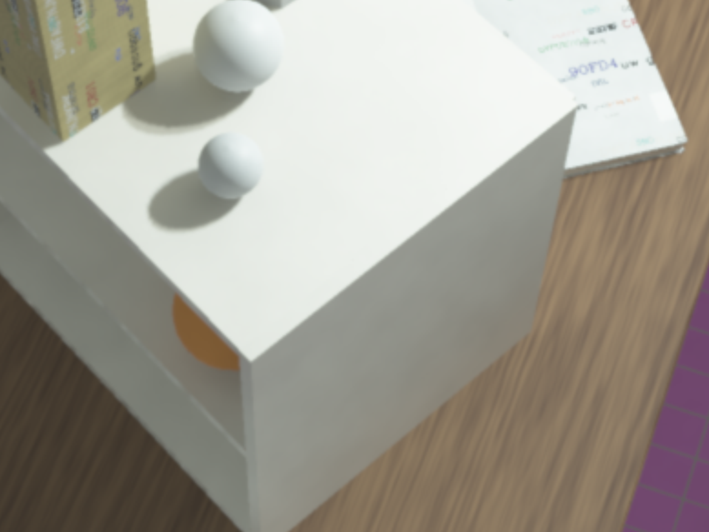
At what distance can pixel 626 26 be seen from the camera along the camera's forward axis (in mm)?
1625

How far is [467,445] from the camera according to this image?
1.452 m

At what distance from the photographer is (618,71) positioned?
160.2cm

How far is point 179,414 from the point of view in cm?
144.8

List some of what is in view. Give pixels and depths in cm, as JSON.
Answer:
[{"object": "ball", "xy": [230, 164], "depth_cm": 117.0}]

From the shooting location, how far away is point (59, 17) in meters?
1.122

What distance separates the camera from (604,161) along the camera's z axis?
1.566 m

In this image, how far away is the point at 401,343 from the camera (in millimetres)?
1312
